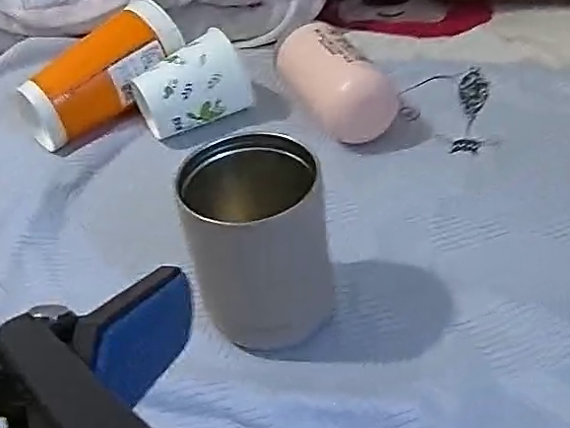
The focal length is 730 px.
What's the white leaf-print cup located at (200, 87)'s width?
roughly 5.9 cm

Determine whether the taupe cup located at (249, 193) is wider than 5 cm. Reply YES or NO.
YES

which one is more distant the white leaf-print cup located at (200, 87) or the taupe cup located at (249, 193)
the white leaf-print cup

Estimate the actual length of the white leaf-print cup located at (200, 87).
roughly 8.4 cm

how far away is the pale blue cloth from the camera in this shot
roughly 37.7 cm

